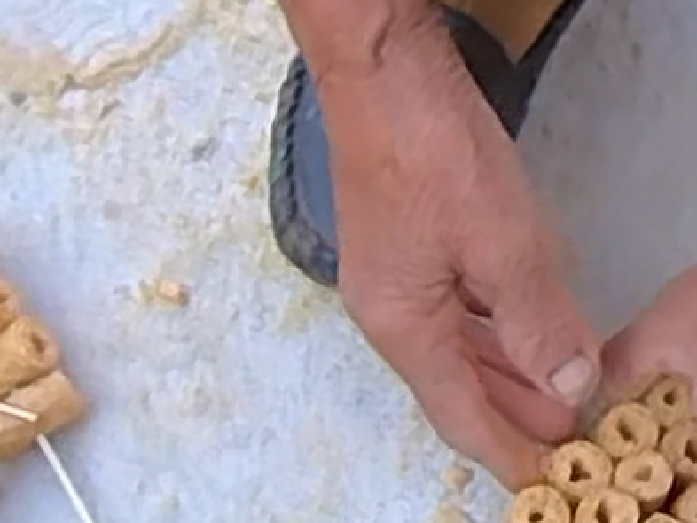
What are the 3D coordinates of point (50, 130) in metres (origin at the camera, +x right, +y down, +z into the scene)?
(-0.115, -0.050, 0.530)

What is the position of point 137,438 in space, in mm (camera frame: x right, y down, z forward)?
(-75, 63, 475)

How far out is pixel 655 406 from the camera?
0.420 metres

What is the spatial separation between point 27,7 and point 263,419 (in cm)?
20.2

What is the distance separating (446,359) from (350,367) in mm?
94

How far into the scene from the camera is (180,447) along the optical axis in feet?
1.548

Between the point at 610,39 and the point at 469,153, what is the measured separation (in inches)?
7.16

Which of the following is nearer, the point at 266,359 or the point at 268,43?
the point at 266,359

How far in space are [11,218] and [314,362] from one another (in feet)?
0.432

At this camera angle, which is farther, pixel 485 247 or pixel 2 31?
pixel 2 31

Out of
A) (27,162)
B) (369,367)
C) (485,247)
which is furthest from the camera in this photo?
(27,162)

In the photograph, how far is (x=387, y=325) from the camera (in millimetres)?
383

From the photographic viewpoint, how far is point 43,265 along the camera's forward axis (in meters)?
0.507

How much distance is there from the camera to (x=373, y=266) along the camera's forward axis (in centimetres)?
38.2

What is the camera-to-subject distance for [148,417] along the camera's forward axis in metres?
0.478

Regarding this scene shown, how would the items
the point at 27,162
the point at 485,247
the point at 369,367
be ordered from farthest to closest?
the point at 27,162, the point at 369,367, the point at 485,247

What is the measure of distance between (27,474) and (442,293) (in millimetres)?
178

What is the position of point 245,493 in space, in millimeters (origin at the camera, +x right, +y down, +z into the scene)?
(-36, 81, 462)

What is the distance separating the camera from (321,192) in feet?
1.543

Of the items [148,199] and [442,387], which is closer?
[442,387]

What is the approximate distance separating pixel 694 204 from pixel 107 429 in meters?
0.231

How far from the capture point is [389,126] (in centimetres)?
36.4

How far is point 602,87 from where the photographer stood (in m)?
0.515
